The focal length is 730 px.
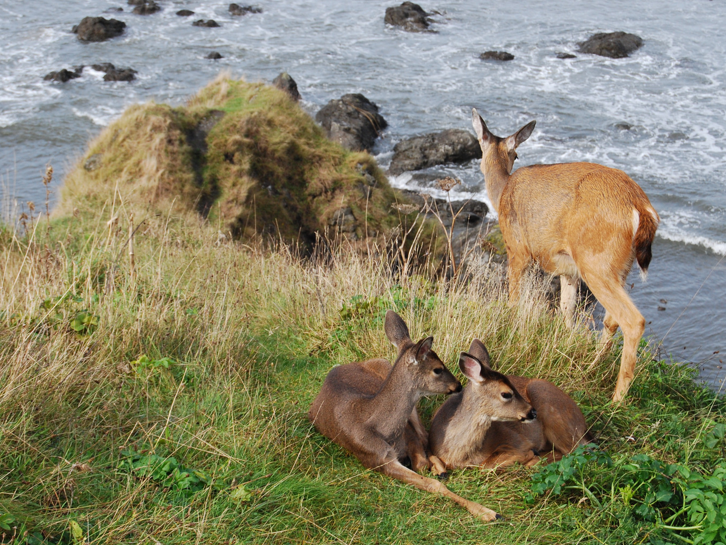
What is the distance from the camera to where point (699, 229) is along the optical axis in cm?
1449

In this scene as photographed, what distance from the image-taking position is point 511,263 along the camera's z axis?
7.51 meters

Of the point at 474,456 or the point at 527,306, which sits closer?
the point at 474,456

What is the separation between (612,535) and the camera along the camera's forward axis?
397 centimetres

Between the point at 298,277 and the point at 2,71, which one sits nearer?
the point at 298,277

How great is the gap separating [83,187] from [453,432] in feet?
28.9

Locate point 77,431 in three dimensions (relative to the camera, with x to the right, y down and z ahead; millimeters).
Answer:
(-1678, 932, 4339)

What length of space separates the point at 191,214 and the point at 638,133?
13663mm

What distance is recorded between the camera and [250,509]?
3873mm

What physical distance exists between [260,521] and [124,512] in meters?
0.69

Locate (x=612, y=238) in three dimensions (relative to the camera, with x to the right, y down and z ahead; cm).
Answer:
(208, -28, 603)

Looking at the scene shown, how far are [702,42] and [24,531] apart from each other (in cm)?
3021

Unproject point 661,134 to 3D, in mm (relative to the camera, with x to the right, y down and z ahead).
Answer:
(8185, -3795, 19853)

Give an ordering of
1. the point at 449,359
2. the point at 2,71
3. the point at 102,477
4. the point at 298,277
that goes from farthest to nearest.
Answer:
the point at 2,71 > the point at 298,277 > the point at 449,359 > the point at 102,477

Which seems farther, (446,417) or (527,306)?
(527,306)

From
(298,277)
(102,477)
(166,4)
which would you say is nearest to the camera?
(102,477)

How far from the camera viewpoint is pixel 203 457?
439 centimetres

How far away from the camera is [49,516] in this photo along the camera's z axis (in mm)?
3597

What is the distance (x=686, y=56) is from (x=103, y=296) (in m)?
25.8

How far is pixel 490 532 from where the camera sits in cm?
402

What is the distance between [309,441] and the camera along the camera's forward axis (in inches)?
189

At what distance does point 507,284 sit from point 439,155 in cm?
1063

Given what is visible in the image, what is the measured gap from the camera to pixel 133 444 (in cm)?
431
